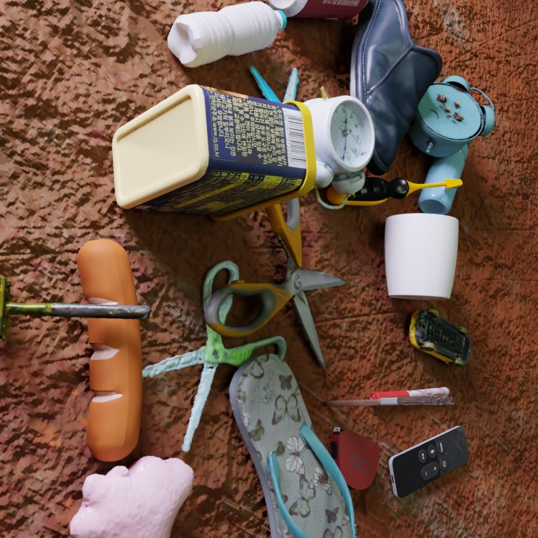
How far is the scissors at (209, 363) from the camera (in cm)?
59.6
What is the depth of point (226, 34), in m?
0.619
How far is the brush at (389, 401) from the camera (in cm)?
63.5
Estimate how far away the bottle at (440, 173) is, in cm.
86.6
